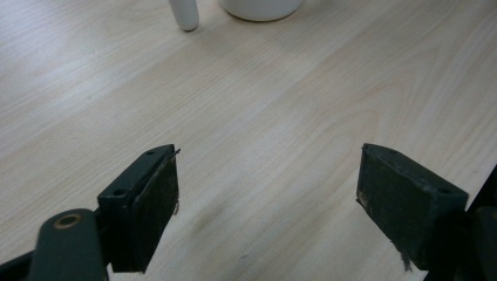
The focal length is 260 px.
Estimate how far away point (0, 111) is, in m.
0.159
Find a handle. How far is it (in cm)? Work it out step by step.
Position in the image: (184, 14)
Endpoints: (174, 15), (198, 15)
Apparent span = 198 − 174 = 24 px
Physical span ≈ 1.7 cm
Distance from the camera = focal length × physical span / apparent span = 260 × 1.7 / 24 = 18.4 cm
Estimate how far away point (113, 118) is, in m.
0.154
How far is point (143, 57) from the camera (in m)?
0.180
